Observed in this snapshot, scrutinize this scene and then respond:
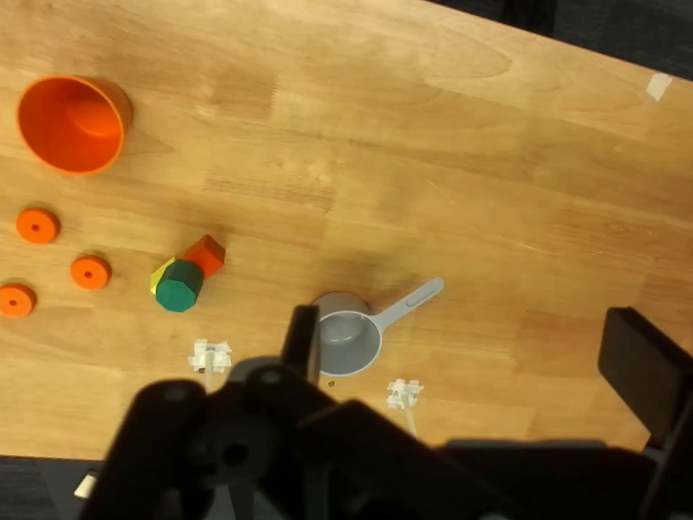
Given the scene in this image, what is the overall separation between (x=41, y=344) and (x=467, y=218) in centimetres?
49.3

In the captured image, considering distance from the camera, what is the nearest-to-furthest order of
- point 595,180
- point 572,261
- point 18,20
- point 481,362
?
point 18,20
point 595,180
point 572,261
point 481,362

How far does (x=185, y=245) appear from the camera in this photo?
0.566 m

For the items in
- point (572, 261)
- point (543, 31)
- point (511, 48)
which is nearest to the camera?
point (511, 48)

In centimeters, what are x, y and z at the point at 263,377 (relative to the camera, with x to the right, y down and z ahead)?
(-1.8, 2.5, 11.4)

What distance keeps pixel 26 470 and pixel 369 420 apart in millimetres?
1880

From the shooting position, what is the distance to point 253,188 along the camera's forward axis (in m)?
0.552

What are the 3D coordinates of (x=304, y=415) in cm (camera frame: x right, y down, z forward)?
(-0.8, 2.9, 9.9)

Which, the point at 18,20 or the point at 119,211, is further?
the point at 119,211

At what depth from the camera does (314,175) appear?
0.555 metres

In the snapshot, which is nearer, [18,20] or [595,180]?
[18,20]

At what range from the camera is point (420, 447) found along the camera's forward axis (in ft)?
0.282

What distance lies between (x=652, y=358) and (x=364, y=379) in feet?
1.857

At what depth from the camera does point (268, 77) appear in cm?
50.8

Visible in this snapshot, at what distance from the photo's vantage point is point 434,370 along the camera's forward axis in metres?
0.689

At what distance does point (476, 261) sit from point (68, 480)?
78.6 cm

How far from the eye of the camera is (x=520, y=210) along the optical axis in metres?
0.609

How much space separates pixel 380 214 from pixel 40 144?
0.325 m

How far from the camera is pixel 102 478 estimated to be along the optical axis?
86 mm

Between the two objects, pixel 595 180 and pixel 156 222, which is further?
pixel 595 180

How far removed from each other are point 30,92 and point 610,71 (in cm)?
54.4

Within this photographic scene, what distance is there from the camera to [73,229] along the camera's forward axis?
541 mm

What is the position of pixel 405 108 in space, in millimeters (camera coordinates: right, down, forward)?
(60, -154, 539)
